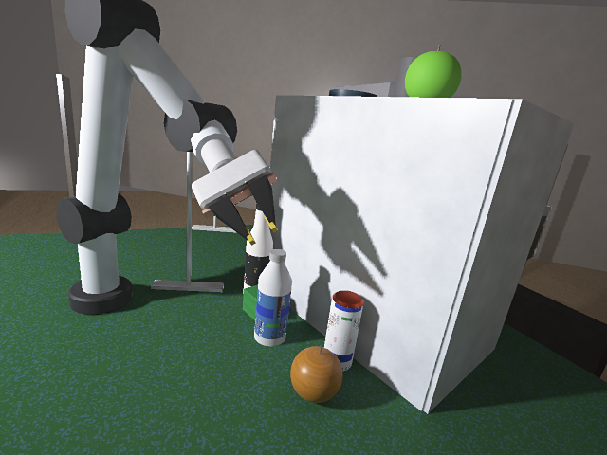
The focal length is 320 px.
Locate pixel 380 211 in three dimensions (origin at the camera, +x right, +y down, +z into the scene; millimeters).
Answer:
(123, -25, 508)

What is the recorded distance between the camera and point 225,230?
1152 mm

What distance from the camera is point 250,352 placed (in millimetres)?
575

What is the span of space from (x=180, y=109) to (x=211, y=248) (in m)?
0.55

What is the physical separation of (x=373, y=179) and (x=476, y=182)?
6.18 inches

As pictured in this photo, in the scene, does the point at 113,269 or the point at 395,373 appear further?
the point at 113,269

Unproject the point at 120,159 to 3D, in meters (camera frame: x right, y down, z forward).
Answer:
(-0.325, -0.121, 0.569)

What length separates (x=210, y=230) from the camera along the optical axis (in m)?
1.15

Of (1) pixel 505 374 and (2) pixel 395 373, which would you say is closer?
(2) pixel 395 373

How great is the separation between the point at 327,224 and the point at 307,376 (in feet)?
0.88

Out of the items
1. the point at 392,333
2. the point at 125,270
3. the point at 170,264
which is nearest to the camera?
the point at 392,333

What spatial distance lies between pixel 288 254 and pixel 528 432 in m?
0.50

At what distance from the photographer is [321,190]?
1.981 feet

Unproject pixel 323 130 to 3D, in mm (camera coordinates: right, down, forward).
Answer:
(37, -177, 583)

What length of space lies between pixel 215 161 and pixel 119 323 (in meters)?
0.38

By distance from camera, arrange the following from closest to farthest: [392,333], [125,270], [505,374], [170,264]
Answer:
1. [392,333]
2. [505,374]
3. [125,270]
4. [170,264]

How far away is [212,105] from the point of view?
558mm

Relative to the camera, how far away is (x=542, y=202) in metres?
0.56

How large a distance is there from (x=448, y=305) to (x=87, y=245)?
0.63 m

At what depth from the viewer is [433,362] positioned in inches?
18.41

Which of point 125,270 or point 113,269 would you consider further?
point 125,270

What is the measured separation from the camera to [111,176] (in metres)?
0.56

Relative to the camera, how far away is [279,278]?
562mm
